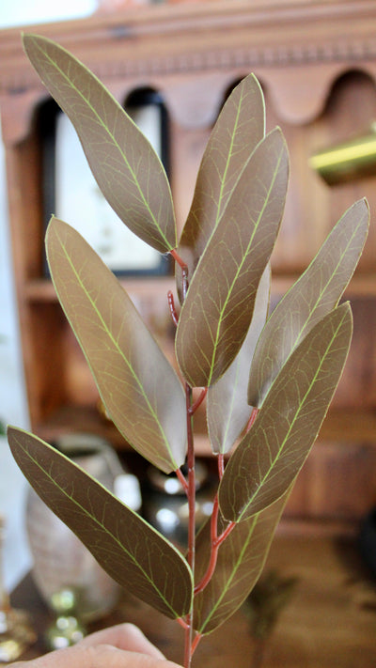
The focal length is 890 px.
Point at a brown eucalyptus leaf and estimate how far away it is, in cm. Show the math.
Pixel: (232, 268)
Edges: (191, 384), (279, 131)
Apparent size = √((279 − 191)² + (384 − 131)²) = 268 px
True size ≈ 11.5 cm
Distance from the camera = focal length × true size ÷ apparent size = 890 × 11.5 ÷ 268 = 38.2 cm
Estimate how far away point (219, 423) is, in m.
0.452
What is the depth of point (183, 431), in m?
0.446
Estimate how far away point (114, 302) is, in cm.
41.5
